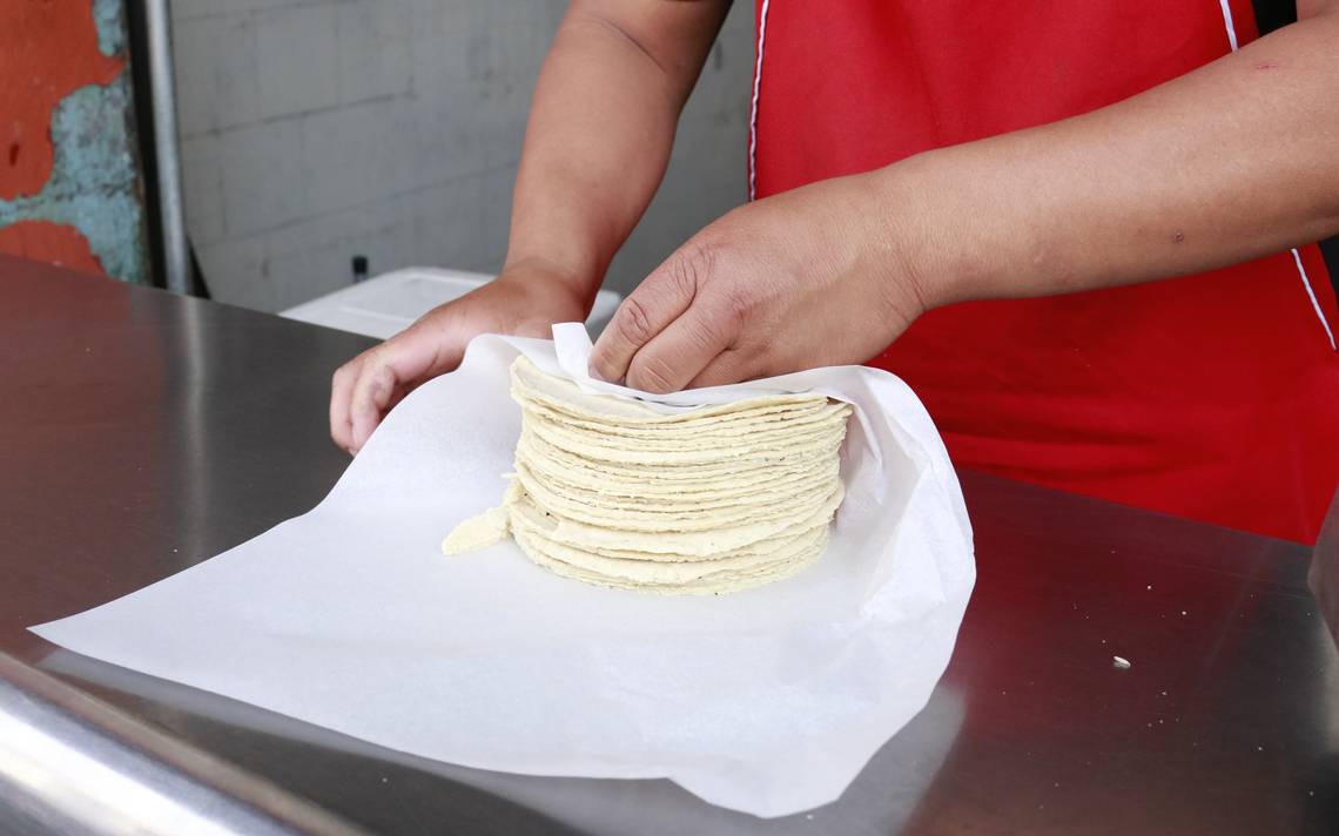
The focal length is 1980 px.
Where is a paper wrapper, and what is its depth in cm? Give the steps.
Pixel: (570, 640)
Edges: (40, 626), (964, 606)
Apparent span = sqrt((964 - 40)^2 + (626 - 606)^2) = 924 px
Actual span: about 38.0 cm
Distance = focal length * actual span / apparent span = 1980 * 38.0 / 924 = 81.4 cm
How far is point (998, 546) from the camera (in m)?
0.92
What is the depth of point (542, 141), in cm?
120.1
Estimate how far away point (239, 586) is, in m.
0.84
